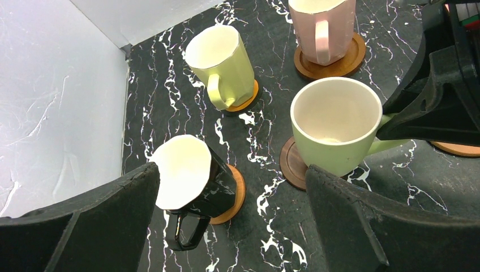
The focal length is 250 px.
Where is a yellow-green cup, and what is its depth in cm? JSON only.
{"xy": [217, 60], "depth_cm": 32.4}
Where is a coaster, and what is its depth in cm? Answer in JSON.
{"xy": [345, 66], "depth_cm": 37.2}
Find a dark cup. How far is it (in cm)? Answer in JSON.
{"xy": [214, 202], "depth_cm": 27.7}
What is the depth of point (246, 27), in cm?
51.4
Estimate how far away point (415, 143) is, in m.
0.298
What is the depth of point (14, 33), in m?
0.394
